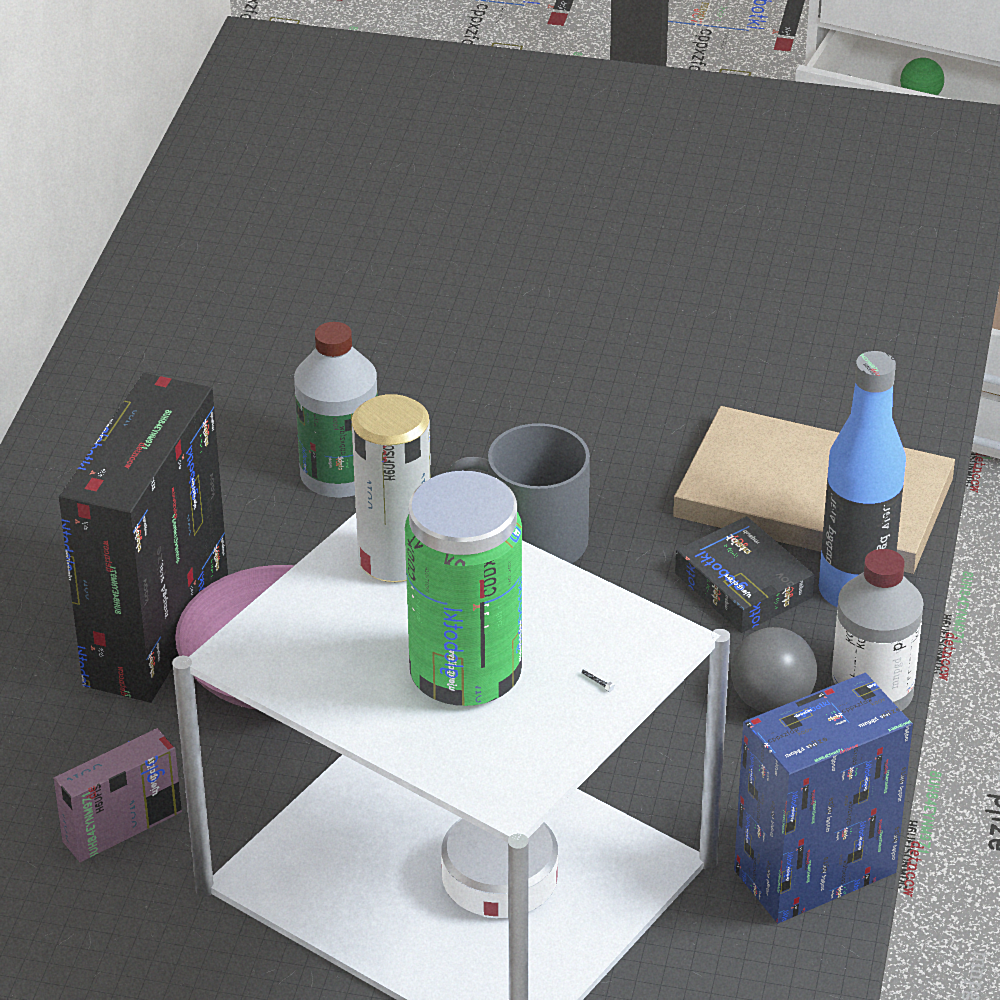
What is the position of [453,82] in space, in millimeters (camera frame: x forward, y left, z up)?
(3131, 46, 413)

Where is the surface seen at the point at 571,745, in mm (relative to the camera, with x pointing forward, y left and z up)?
(2108, -48, -164)

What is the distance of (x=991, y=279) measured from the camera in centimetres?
288.0

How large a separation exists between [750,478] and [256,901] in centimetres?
59.6

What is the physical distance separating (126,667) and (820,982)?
0.595 m

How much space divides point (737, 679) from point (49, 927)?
555mm

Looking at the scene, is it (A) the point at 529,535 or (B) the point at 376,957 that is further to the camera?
(A) the point at 529,535

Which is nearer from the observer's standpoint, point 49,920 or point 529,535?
point 49,920

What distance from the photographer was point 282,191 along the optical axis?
2992mm

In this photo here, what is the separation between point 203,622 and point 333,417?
0.214 m

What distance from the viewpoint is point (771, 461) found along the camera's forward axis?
265.1cm

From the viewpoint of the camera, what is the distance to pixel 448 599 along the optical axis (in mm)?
2067

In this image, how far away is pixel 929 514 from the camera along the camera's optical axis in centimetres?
259.8

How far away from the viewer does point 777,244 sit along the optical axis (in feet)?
9.590

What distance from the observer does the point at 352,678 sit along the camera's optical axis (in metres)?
2.157

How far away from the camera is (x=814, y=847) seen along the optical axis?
2258mm

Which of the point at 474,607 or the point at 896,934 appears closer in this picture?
the point at 474,607
